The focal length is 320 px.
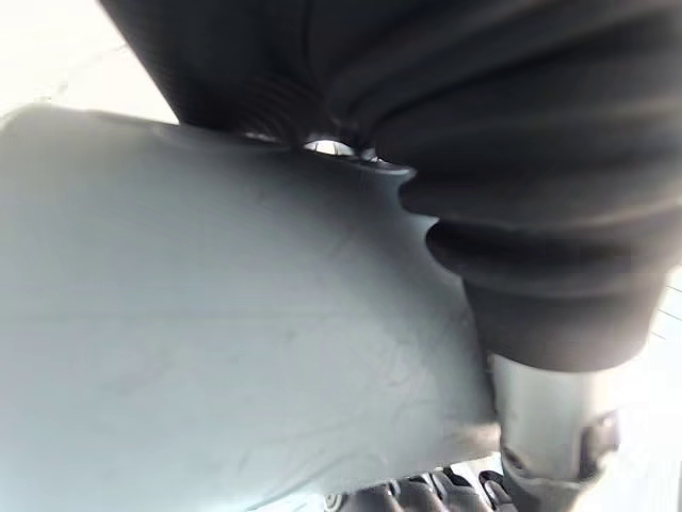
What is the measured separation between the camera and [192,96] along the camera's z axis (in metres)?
0.068

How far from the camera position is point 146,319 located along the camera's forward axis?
0.061m

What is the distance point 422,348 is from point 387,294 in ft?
0.049

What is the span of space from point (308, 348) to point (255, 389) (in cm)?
1.4

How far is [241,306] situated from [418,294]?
0.038m

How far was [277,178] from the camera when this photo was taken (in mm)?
64

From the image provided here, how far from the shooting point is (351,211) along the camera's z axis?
6.7 centimetres

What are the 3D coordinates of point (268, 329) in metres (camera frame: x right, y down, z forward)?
(-0.018, 0.014, 0.071)

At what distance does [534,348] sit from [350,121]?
0.180ft

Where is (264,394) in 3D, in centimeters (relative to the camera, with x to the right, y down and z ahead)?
(-1.9, 2.8, 7.0)

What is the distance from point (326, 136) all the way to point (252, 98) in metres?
0.022

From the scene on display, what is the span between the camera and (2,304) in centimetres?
4.7

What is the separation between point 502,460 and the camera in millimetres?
77

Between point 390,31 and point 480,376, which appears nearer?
point 390,31

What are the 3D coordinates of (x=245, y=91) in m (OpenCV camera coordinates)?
(-0.021, -0.035, 0.065)

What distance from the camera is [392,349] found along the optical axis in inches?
2.82

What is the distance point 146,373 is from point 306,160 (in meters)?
0.053

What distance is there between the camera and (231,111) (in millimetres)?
71

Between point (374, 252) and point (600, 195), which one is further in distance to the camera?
point (374, 252)

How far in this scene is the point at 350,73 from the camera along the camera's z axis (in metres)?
0.049

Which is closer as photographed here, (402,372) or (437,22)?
(437,22)
